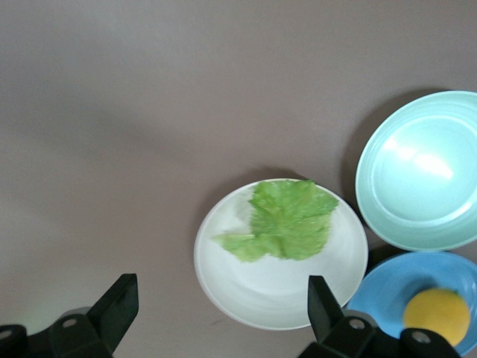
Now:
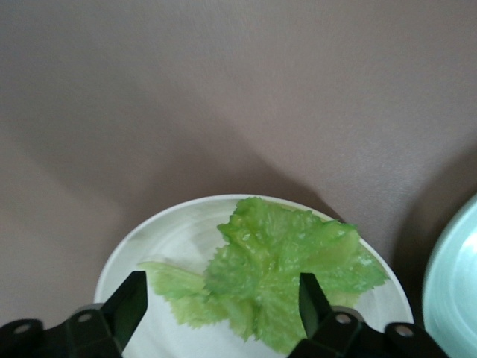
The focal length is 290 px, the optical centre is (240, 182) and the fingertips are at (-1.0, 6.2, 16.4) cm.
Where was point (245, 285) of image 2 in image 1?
[271, 229]
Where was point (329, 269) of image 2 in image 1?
[307, 204]
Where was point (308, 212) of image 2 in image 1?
[287, 180]
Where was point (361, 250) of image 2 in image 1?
[318, 189]
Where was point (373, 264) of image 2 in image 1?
[326, 194]
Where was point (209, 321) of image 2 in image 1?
[257, 256]
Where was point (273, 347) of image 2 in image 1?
[295, 257]
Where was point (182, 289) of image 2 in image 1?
[238, 244]
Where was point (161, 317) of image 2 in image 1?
[230, 265]
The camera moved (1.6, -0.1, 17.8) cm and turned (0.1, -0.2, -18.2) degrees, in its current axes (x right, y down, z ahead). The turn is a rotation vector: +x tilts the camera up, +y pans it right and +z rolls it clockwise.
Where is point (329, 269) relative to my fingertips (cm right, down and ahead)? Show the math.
Same point in image 1: (307, 204)
Lens distortion: small
Corrected for the turn = (307, 204) rotated by (-0.1, 0.2, 18.2) degrees = (298, 225)
Disparity in y = 225 - 269 = -44 px
Pixels from centre = 225 - 182 = 43 px
Depth = (focal length · move down - pixels from centre · move ahead) / disparity = (290 · (-0.1) - 43 · 17.8) / (-44) = (-29 - 765.4) / (-44) = -794.4 / (-44) = 18.1 cm
Right of the camera = (x - centre x) · depth / focal length = (329 - 240) · 18.1 / 290 = 5.6 cm
Down from the camera = (y - centre y) · depth / focal length = (269 - 182) · 18.1 / 290 = 5.4 cm
From the fingertips = (right, down, depth) - fingertips = (5.6, 5.4, 18.1) - (-1.0, 6.2, 16.4) = (6.6, -0.8, 1.7) cm
Between the fingers? no
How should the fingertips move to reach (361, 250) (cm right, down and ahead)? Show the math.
Same point in image 1: (318, 189)
Lens distortion: small
Corrected for the turn = (318, 189) rotated by (-0.1, 0.2, 18.2) degrees = (313, 214)
Disparity in x = 313 - 361 = -48 px
Pixels from centre = 313 - 240 = 73 px
Depth = (focal length · move right - pixels from centre · move ahead) / disparity = (290 · 1.6 - 73 · 17.8) / (-48) = (464 - 1299.4) / (-48) = -835.4 / (-48) = 17.4 cm
Right of the camera = (x - centre x) · depth / focal length = (361 - 240) · 17.4 / 290 = 7.3 cm
Down from the camera = (y - centre y) · depth / focal length = (250 - 182) · 17.4 / 290 = 4.1 cm
From the fingertips = (right, down, depth) - fingertips = (7.3, 4.1, 17.4) - (-1.0, 6.2, 16.4) = (8.3, -2.1, 1.0) cm
Between the fingers? no
